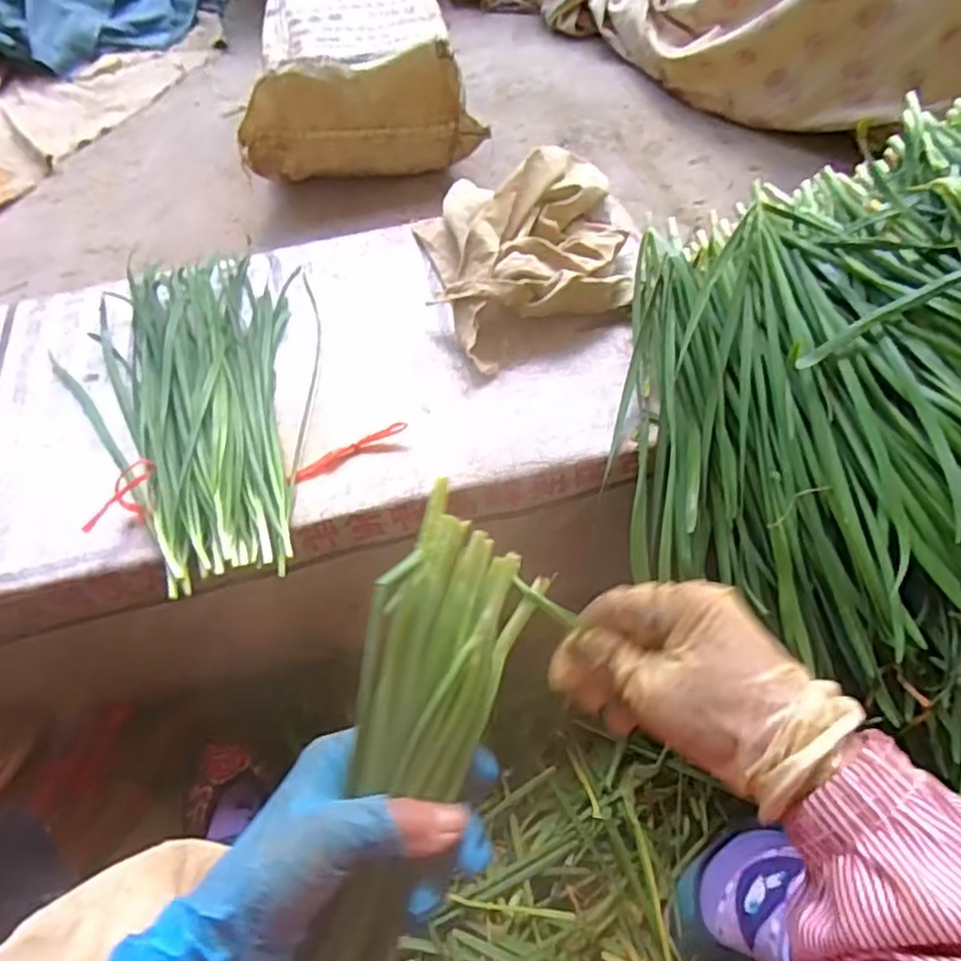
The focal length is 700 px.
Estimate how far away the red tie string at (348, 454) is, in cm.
54.9
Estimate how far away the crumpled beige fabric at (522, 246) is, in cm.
63.3
